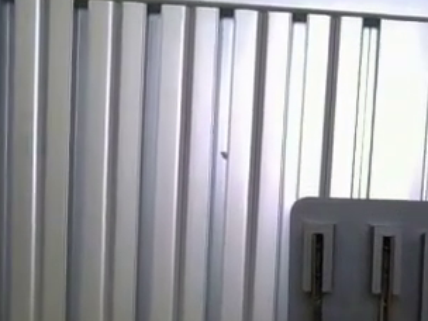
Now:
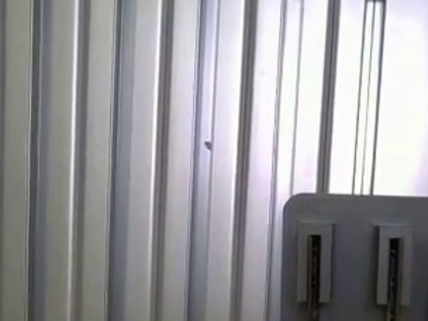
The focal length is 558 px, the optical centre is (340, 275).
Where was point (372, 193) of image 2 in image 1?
[368, 196]
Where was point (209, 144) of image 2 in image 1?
[225, 154]
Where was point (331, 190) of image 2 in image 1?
[332, 194]
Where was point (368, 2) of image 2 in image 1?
[364, 29]
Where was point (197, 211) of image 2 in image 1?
[215, 213]
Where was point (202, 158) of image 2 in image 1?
[219, 166]
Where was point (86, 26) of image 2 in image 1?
[118, 51]
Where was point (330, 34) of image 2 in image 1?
[331, 58]
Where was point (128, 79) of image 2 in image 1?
[155, 97]
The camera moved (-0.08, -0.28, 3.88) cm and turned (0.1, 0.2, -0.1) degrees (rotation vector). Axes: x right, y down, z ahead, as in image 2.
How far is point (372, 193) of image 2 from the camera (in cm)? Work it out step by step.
Match in image 1: (368, 196)
Lens distortion: small
Corrected for the turn = (368, 196) rotated by (-0.1, -0.2, 0.1) degrees = (366, 197)
Disparity in x = 366 - 372 = -6 px, too small to triangulate
Depth ≈ 27.4 cm
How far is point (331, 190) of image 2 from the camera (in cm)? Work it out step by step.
Match in image 1: (332, 194)
Lens distortion: small
Corrected for the turn = (332, 194) rotated by (-0.1, -0.2, 0.1) degrees = (330, 195)
Disparity in y = 195 - 190 = 5 px, too small to triangulate
Depth ≈ 27.3 cm
